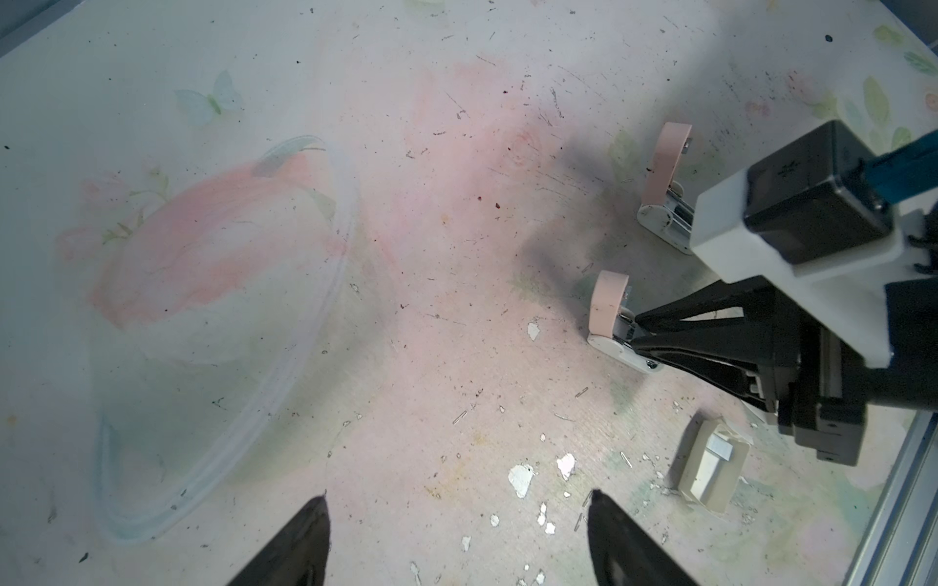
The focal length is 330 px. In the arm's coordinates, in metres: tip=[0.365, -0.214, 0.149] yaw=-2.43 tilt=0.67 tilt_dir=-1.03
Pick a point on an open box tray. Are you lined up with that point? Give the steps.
Open box tray: pixel (708, 476)
Going straight down, the gripper lands at: (427, 437)
Offset right in the image ~ 0.214 m
Offset up in the image ~ -0.032 m
Image right, in the arm's axes = (cos(yaw), sin(yaw)) = (cos(-2.43), sin(-2.43)) = (-0.757, -0.653)
Image up, in the arm's axes = (-sin(yaw), cos(yaw)) = (0.653, -0.757)
Move = offset right * image right + offset up * image up = 0.214 * (-0.757, -0.653) + (-0.032) * (0.653, -0.757) = (-0.183, -0.116) m
Target = tip + move = (0.365, -0.214) + (-0.183, -0.116) = (0.182, -0.330) m
Distance to move = sqrt((-0.183)**2 + (-0.116)**2) = 0.217 m
Lined up (within 0.02 m)? 0.217 >= 0.02, so no
